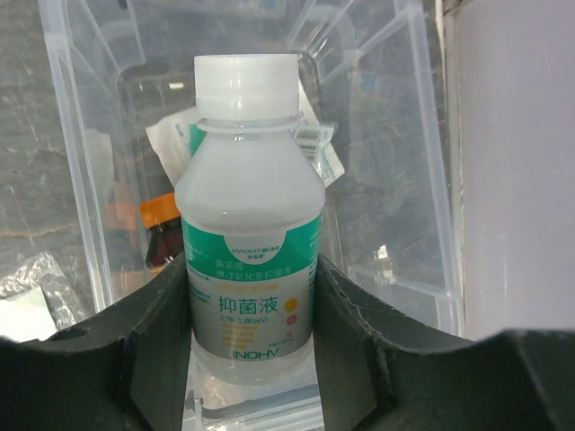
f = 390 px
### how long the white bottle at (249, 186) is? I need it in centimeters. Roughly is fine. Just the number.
10

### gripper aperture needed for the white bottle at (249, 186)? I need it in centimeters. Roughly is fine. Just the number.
4

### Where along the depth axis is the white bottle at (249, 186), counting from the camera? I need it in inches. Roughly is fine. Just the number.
4

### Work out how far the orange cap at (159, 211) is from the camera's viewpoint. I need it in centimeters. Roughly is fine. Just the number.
24

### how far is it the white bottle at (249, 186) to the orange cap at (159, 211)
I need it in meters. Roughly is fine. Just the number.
0.15

